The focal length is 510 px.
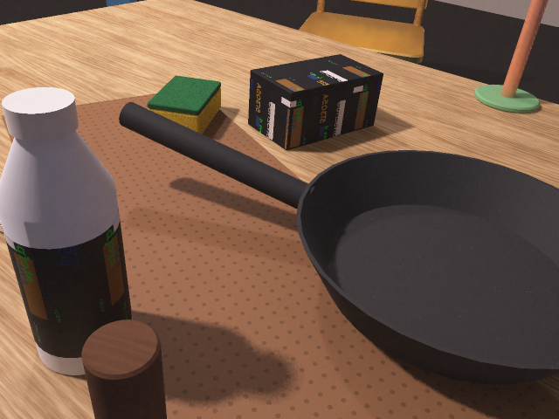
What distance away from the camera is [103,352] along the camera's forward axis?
0.21m

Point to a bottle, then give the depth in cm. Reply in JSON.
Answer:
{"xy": [60, 227], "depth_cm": 23.7}

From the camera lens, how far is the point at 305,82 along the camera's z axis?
0.53 m

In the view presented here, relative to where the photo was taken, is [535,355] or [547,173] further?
[547,173]

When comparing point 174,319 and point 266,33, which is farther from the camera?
point 266,33

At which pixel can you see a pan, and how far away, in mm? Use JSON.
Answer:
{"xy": [418, 250], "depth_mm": 408}

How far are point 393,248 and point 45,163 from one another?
269 mm

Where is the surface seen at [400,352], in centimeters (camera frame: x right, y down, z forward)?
(7.3, 8.6, 30.8)

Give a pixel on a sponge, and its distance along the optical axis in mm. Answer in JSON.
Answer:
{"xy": [188, 101], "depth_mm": 543}

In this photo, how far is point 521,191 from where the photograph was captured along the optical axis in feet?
1.44

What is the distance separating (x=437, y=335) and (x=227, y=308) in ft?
0.46

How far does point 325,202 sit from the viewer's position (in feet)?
1.35

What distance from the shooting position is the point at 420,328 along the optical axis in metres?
0.34

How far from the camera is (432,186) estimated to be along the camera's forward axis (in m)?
0.46

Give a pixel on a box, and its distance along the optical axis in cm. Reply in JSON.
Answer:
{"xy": [313, 99], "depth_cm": 52.7}

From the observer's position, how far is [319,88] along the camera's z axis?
524mm

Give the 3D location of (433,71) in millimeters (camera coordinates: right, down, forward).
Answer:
(238, -214, 793)

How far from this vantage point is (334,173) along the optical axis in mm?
425

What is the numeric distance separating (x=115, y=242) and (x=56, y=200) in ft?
0.14

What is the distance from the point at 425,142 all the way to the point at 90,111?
382 millimetres

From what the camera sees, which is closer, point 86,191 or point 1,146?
point 86,191
